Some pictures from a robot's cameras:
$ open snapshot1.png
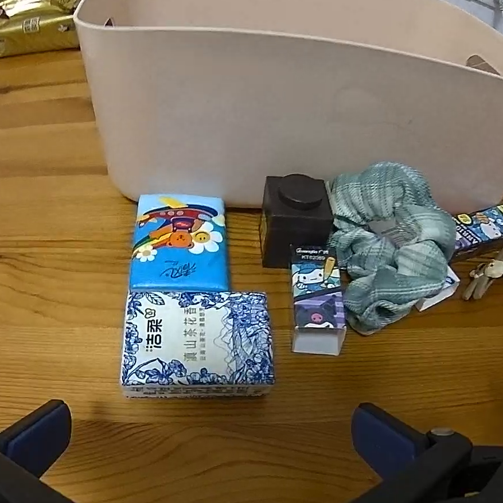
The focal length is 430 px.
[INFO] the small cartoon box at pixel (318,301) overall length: 2.1 in
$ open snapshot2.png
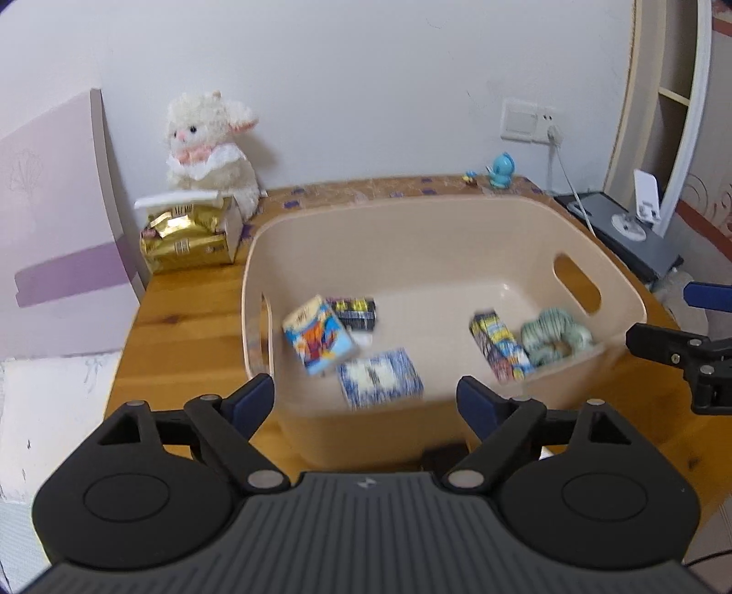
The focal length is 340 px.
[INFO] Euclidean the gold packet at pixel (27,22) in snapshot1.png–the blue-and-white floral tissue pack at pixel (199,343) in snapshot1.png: 17.7 in
